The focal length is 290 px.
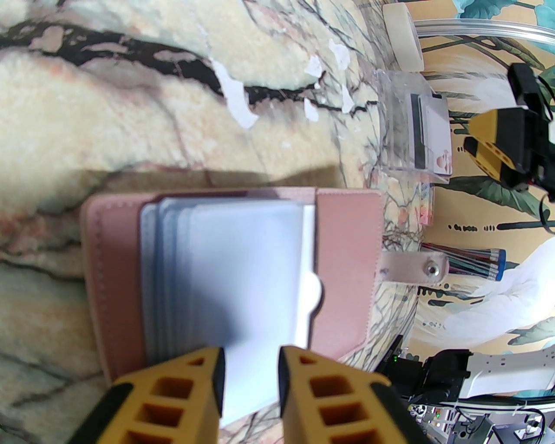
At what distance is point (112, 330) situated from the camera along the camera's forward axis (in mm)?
66

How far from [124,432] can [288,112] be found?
137 mm

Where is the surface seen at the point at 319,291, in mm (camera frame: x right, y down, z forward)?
(33, 37, 134)

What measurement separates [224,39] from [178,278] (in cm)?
8.8

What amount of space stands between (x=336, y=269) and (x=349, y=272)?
0.50 inches

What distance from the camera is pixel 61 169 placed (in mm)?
60

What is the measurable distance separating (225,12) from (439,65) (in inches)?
29.37

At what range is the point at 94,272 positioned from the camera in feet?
0.21

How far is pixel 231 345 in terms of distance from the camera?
9.4 centimetres

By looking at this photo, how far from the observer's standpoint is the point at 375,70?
0.24 meters

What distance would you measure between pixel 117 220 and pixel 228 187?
0.05 meters

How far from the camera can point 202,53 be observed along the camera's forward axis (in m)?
0.09

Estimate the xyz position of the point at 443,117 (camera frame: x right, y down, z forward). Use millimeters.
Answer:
(208, -104, 245)

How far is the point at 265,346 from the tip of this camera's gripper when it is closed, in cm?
2.0

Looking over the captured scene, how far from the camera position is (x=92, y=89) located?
6.3 centimetres

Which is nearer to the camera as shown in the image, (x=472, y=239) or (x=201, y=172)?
(x=201, y=172)

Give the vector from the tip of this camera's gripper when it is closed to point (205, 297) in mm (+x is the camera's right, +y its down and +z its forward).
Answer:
(-9, -21, -7)

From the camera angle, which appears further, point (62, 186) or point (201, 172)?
point (201, 172)

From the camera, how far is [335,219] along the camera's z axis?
0.451ft

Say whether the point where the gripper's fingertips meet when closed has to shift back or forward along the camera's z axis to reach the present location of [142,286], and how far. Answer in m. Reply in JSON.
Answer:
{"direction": "back", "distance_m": 0.021}

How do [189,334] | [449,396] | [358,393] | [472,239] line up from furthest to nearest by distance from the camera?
[472,239] > [449,396] > [189,334] > [358,393]

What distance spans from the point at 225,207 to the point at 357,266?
0.327 feet

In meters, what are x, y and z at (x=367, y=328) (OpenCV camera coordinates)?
(0.077, 0.076, 0.170)

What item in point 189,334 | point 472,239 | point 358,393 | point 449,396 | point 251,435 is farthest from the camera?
point 472,239

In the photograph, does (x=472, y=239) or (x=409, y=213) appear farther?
(x=472, y=239)

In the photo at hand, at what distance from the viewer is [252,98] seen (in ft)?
0.36

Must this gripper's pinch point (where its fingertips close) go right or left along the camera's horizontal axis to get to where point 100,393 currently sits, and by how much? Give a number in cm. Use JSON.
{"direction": "left", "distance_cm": 4.2}
